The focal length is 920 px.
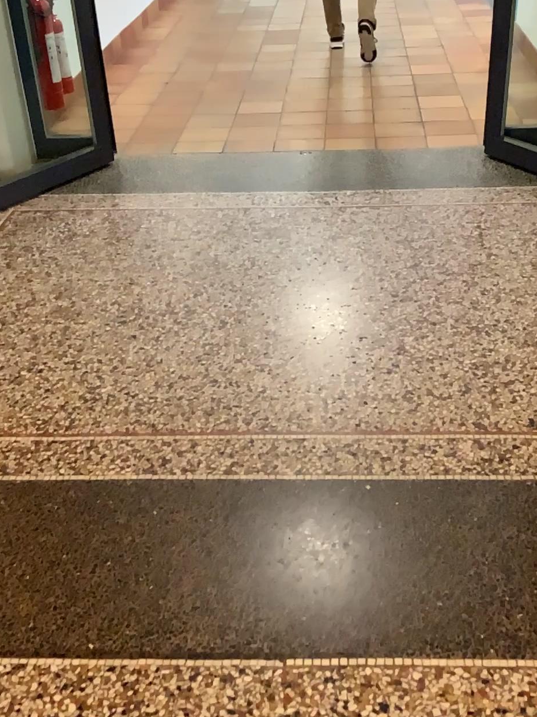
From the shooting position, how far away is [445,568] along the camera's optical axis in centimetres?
200

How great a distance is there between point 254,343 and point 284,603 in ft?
3.63

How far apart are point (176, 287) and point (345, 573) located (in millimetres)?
1526

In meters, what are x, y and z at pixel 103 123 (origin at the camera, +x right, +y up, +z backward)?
(-0.76, 1.08, -4.22)

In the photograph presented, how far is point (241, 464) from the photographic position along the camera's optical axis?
2.36m

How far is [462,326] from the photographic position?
9.57 ft

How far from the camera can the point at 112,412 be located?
2.59 metres

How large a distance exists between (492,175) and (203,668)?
2.93m

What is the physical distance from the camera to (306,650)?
1.82 metres

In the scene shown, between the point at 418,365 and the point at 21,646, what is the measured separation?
4.56 ft

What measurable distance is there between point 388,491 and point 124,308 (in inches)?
50.5

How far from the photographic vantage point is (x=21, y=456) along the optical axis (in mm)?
2443

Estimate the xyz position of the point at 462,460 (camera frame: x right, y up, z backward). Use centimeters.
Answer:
(49, -26, -232)

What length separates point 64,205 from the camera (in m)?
4.02

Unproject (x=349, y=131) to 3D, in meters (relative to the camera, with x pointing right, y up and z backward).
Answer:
(0.41, 1.15, -4.64)

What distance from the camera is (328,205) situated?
3866mm

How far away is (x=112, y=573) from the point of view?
2043 millimetres
